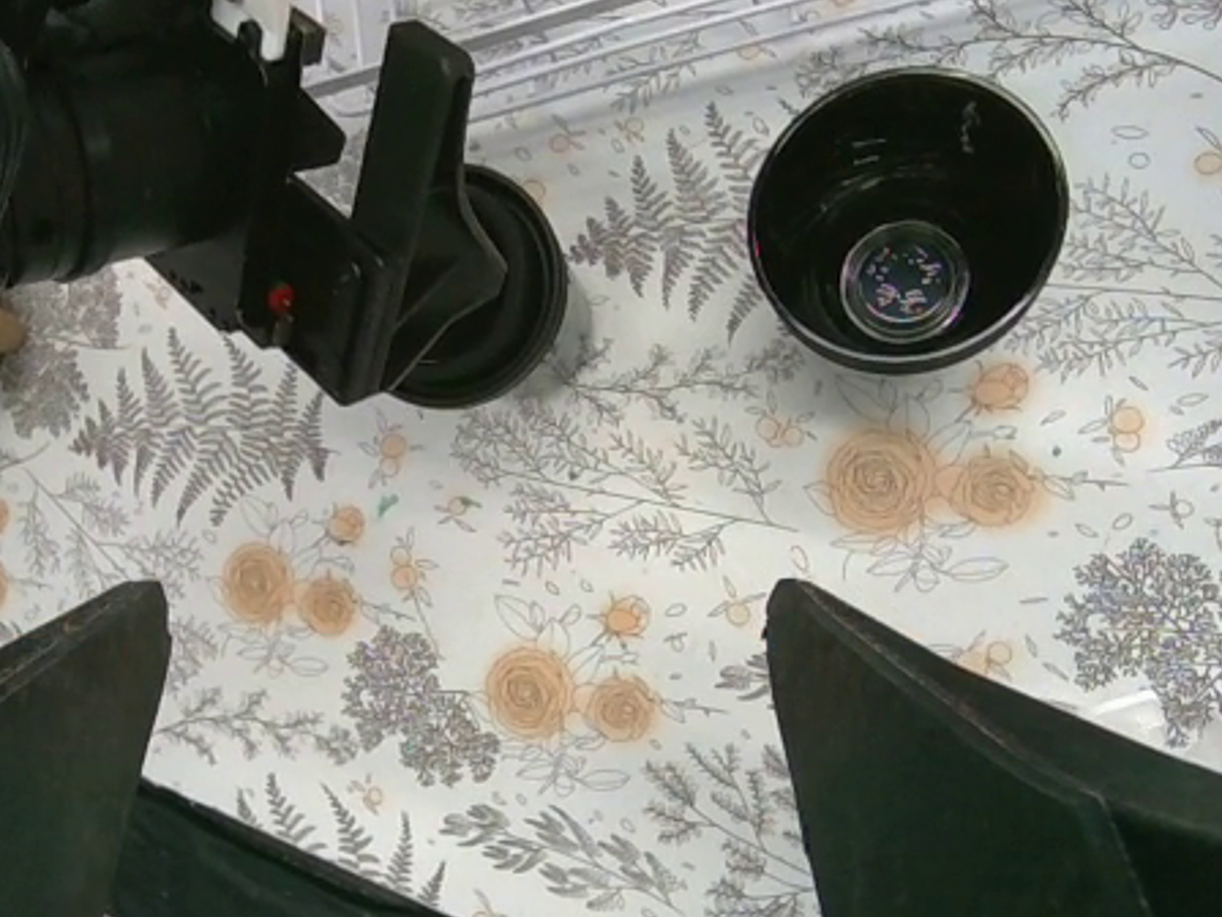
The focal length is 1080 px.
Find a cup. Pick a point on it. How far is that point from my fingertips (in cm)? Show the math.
Where the fingertips would meet: pixel (463, 608), depth ~ 14.9 cm
Cup: pixel (912, 197), depth ~ 37.0 cm
Ahead = object depth - fingertip depth = 37.0 - 14.9 = 22.1 cm
Right of the fingertips ~ 15.4 cm
Down from the fingertips ~ -11.4 cm
Straight-line distance = sqrt(ahead**2 + right**2 + down**2) = sqrt(22.1**2 + 15.4**2 + (-11.4)**2) = 29.2 cm
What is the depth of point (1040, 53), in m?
0.41
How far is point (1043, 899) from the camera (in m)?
0.08
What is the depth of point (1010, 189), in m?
0.33
